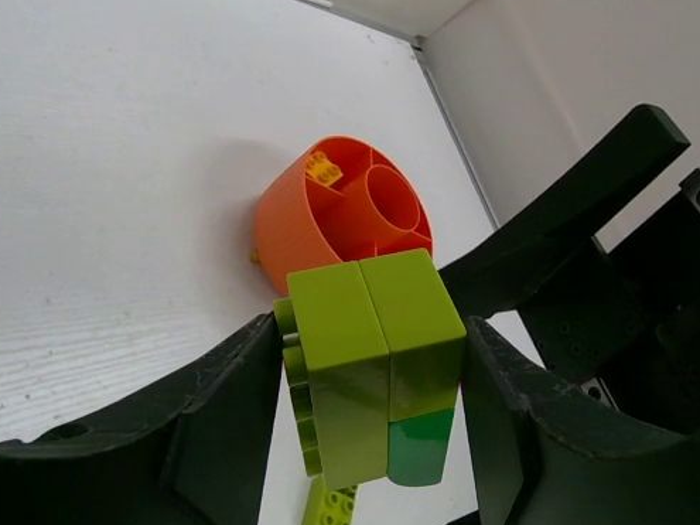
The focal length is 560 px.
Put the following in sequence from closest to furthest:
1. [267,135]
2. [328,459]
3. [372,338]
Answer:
[372,338] → [328,459] → [267,135]

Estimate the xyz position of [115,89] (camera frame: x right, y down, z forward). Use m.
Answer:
(-0.192, -0.142, 0.467)

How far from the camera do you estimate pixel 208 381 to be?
10.0cm

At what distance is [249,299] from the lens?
469 millimetres

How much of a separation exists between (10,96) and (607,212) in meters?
0.407

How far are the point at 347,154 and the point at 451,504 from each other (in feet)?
1.139

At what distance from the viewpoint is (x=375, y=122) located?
718mm

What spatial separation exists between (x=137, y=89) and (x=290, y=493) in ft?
1.161

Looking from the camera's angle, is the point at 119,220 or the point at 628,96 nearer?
the point at 119,220

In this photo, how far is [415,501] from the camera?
1.628 ft

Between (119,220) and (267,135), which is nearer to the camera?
(119,220)

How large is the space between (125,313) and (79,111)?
0.165 meters

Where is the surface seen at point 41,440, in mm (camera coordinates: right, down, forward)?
(-40, 23, 74)

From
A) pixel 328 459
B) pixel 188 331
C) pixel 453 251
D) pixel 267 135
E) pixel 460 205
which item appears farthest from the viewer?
pixel 460 205

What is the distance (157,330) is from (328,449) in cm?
28.7

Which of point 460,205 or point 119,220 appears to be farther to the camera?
point 460,205

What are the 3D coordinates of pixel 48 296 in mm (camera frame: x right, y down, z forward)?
(-192, 22, 366)

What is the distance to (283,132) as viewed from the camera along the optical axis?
0.587 metres

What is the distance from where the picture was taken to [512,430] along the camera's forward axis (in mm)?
85

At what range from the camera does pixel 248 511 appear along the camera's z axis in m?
0.118

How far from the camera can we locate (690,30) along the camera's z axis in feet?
2.256

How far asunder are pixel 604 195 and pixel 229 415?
14.1 centimetres

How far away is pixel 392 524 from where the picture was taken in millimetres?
470
